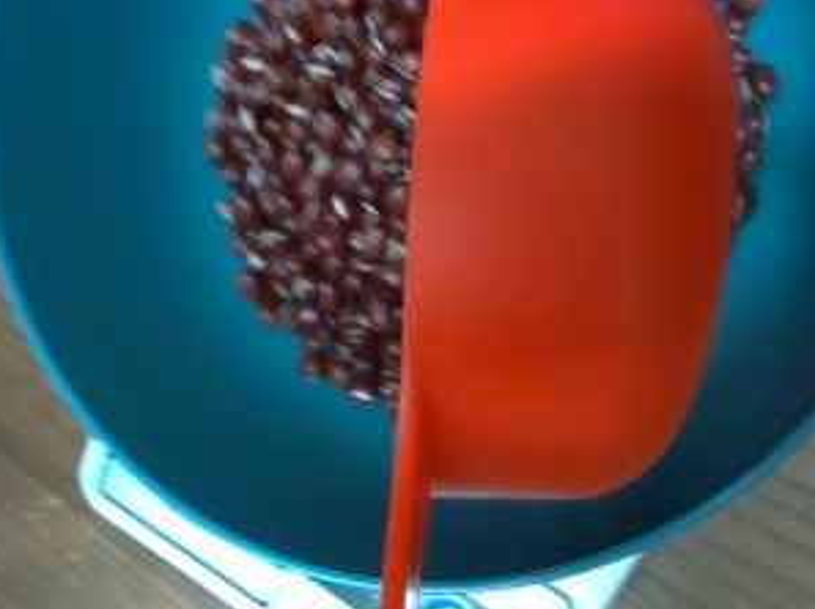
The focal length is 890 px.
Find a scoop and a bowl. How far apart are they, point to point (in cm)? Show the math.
Scoop: at (572, 157), depth ≈ 8.8 cm
Bowl: at (97, 23), depth ≈ 17.9 cm
Difference in the image plane ≈ 9.8 cm
Depth difference = 17.9 - 8.8 = 9.1 cm
Distance = √(difference in the image plane² + depth difference²) = √(9.8² + 9.1²) = 13.4 cm
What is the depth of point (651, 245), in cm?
9.0
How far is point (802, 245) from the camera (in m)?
0.166
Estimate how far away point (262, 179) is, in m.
0.201
